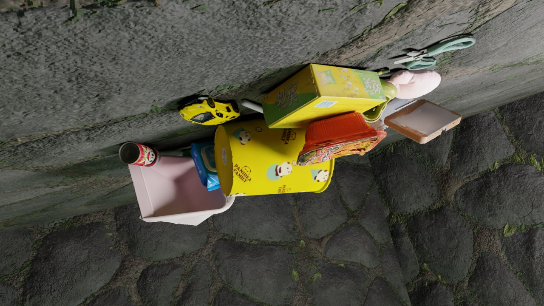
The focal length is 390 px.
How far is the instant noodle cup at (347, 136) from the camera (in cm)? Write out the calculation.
Opposite edges: (299, 152), (385, 136)
True span ≈ 19.1 cm
Span in pixels = √((385 - 299)² + (152 - 136)²) = 87 px
Depth = focal length × true span / span in pixels = 390 × 19.1 / 87 = 85.6 cm
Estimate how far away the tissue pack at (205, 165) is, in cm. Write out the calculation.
Opposite edges: (201, 141), (209, 191)
True span ≈ 14.1 cm
Span in pixels = √((209 - 201)² + (191 - 141)²) = 51 px
Depth = focal length × true span / span in pixels = 390 × 14.1 / 51 = 107.8 cm
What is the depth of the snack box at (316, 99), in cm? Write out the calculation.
Opposite edges: (262, 107), (379, 78)
True span ≈ 24.9 cm
Span in pixels = √((379 - 262)² + (107 - 78)²) = 121 px
Depth = focal length × true span / span in pixels = 390 × 24.9 / 121 = 80.3 cm
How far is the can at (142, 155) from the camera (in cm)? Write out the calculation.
Opposite edges: (118, 150), (160, 158)
True span ≈ 10.6 cm
Span in pixels = √((160 - 118)² + (158 - 150)²) = 43 px
Depth = focal length × true span / span in pixels = 390 × 10.6 / 43 = 96.1 cm
